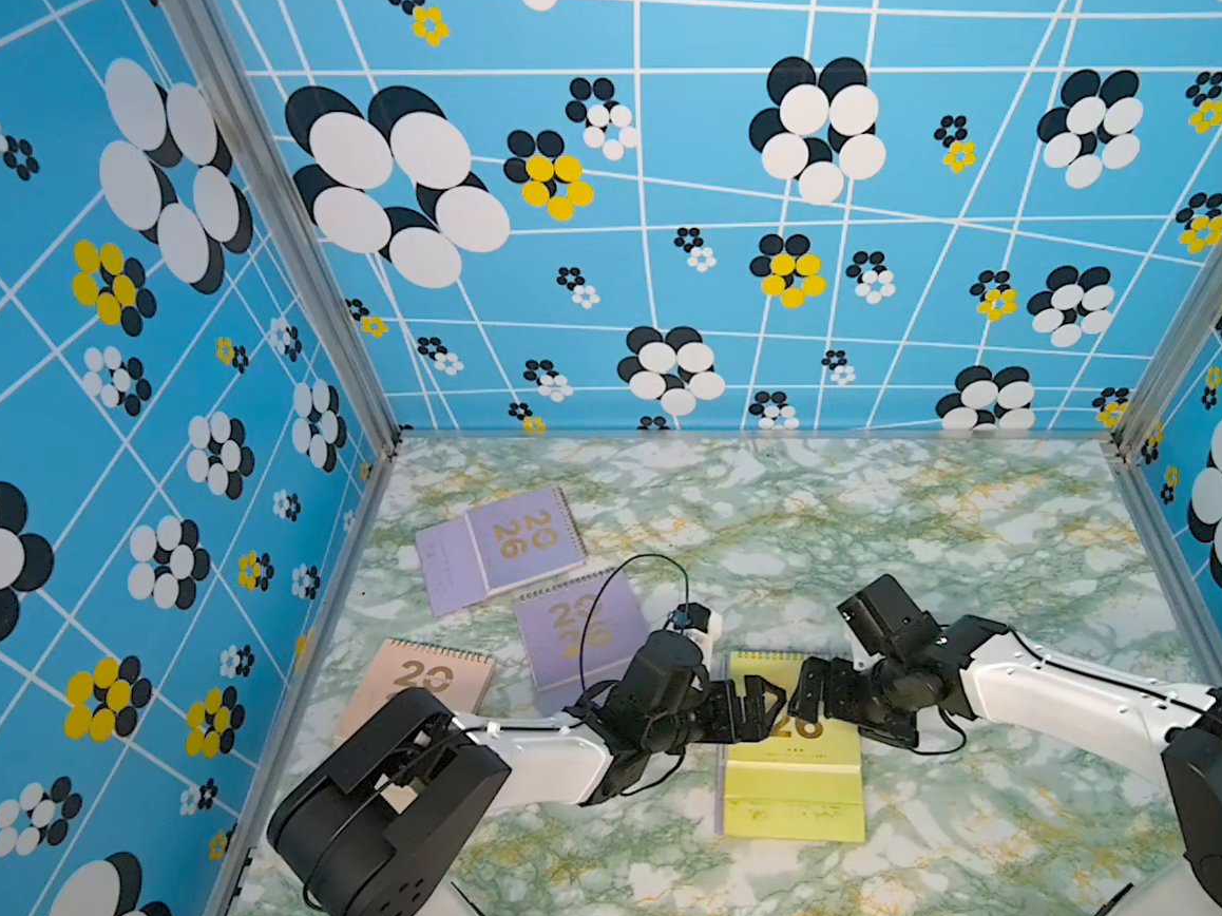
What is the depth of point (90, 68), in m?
0.68
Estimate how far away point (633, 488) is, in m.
1.17
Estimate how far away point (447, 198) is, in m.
0.97
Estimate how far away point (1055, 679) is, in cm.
57.0
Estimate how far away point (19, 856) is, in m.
0.62
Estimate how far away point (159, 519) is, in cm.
77.8
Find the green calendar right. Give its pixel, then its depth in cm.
(804, 780), 87.1 cm
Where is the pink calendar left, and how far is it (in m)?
(458, 678), 0.958 m
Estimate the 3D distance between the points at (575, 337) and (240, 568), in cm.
52.6
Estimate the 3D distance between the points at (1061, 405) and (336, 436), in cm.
110.5
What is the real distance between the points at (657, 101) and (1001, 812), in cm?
88.7
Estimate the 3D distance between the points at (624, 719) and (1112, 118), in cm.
85.8
